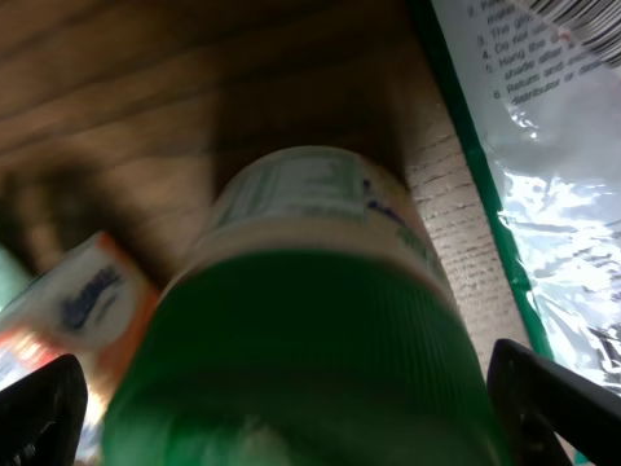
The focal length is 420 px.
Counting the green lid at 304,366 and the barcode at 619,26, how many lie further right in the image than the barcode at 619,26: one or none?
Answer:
None.
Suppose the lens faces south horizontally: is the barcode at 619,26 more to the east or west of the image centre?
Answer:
West.
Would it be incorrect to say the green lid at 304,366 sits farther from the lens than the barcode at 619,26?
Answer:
Yes.
